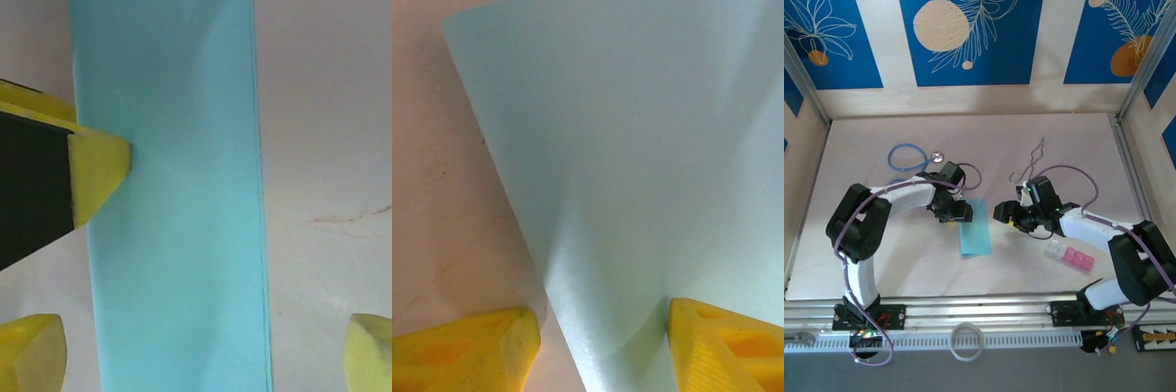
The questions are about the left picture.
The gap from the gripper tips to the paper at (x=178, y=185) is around 97 millimeters.
